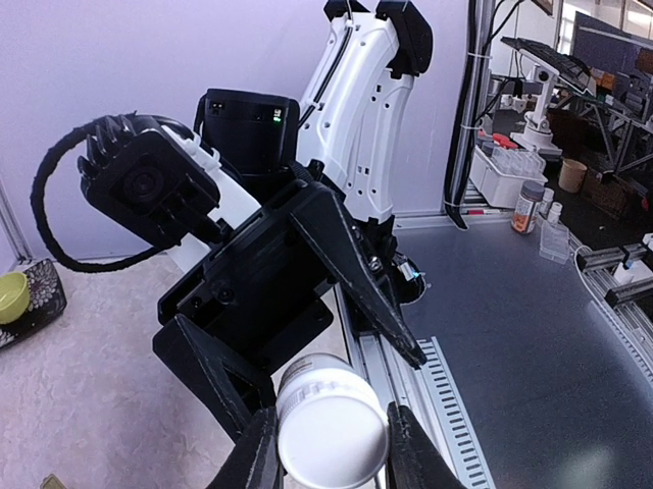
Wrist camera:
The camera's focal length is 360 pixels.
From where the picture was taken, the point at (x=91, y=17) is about 435 millimeters away.
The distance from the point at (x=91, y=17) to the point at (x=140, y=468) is 684 millimeters.
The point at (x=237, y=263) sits 153 millimeters from the camera.
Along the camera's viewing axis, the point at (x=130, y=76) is 517 millimeters out.
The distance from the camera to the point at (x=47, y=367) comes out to 416 millimeters.
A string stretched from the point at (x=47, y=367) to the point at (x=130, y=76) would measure 501 millimeters.
